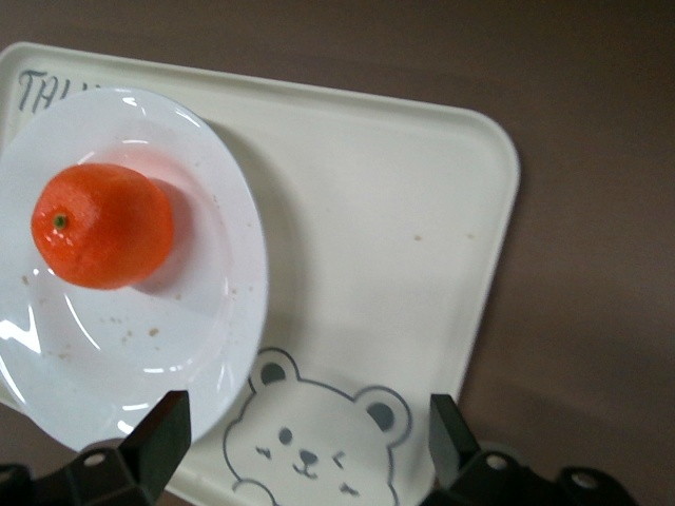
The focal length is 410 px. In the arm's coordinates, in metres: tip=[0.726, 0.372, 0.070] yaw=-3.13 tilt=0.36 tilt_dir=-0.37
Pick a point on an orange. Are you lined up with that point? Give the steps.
Orange: at (101, 221)
Where the gripper would land: (362, 360)
Offset right in the image: about -0.122 m
Offset up in the image: about 0.079 m
Image right, in the arm's axes = (cos(yaw), sin(yaw)) = (cos(-3.13), sin(-3.13)) = (-1.000, -0.012)
Image up, in the arm's axes = (-sin(yaw), cos(yaw)) = (0.012, -1.000)
Move = offset right * image right + offset up * image up = -0.122 * (-1.000, -0.012) + 0.079 * (0.012, -1.000) = (0.123, -0.078) m
New position = tip + move = (0.726, 0.372) + (0.123, -0.078) = (0.849, 0.294) m
Distance to move = sqrt(0.123^2 + (-0.078)^2) = 0.146 m
Lined up (within 0.02 m)? 0.146 >= 0.02, so no
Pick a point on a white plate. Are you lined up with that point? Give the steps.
White plate: at (90, 357)
Where the gripper would land: (362, 360)
Offset right in the image: about -0.205 m
Offset up in the image: about -0.012 m
Image right, in the arm's axes = (cos(yaw), sin(yaw)) = (cos(-3.13), sin(-3.13)) = (-1.000, -0.012)
Image up, in the arm's axes = (-sin(yaw), cos(yaw)) = (0.012, -1.000)
Move = offset right * image right + offset up * image up = -0.205 * (-1.000, -0.012) + (-0.012) * (0.012, -1.000) = (0.205, 0.014) m
New position = tip + move = (0.726, 0.372) + (0.205, 0.014) = (0.931, 0.386) m
Distance to move = sqrt(0.205^2 + 0.014^2) = 0.205 m
Lined up (within 0.02 m)? 0.205 >= 0.02, so no
